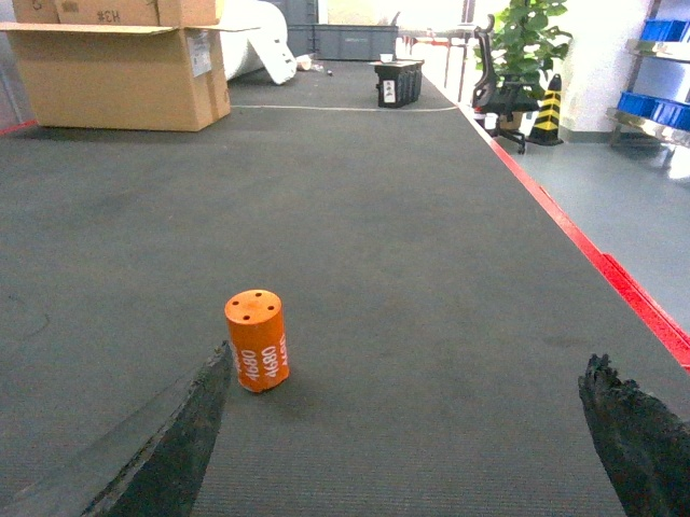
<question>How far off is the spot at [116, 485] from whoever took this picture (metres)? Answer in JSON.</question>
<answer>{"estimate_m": 0.063}</answer>
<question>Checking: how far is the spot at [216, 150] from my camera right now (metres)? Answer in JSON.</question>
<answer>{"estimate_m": 1.007}</answer>
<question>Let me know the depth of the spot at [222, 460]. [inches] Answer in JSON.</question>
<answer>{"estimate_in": 12.5}</answer>
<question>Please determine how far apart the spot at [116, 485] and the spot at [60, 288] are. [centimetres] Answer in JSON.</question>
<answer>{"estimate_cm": 53.6}</answer>
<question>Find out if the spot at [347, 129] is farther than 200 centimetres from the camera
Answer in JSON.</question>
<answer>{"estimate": false}</answer>
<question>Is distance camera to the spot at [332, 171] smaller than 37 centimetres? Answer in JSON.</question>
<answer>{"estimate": false}</answer>
